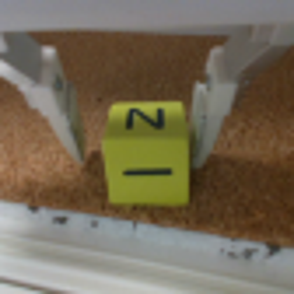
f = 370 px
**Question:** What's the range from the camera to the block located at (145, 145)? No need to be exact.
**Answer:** Estimated at 0.15 meters.

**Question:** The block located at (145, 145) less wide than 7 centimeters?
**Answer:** yep

